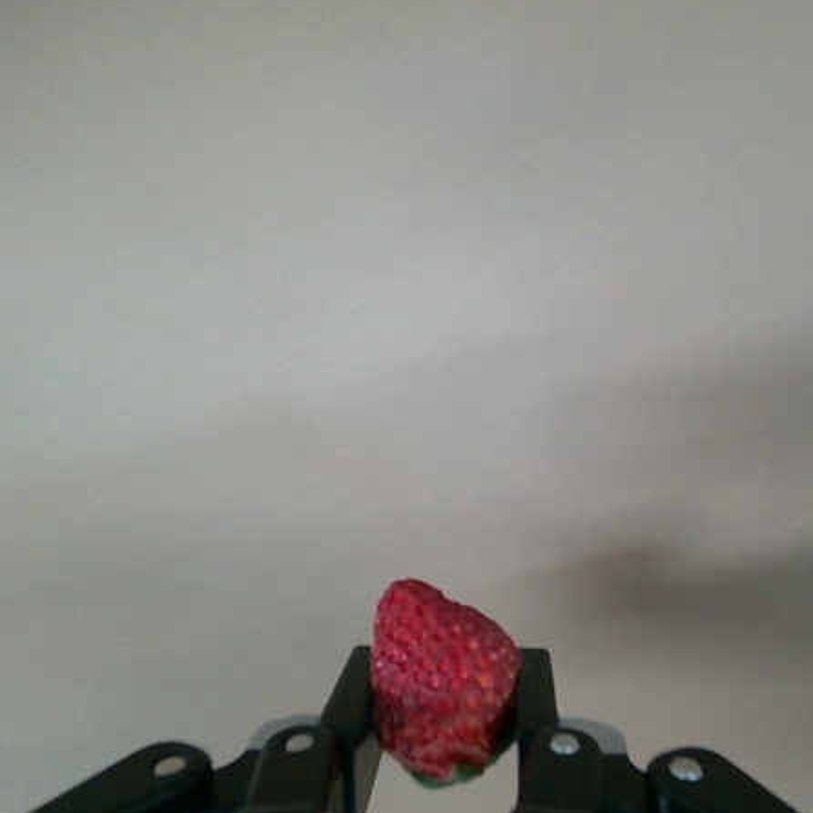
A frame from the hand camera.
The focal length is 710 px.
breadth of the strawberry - 2.8 centimeters.
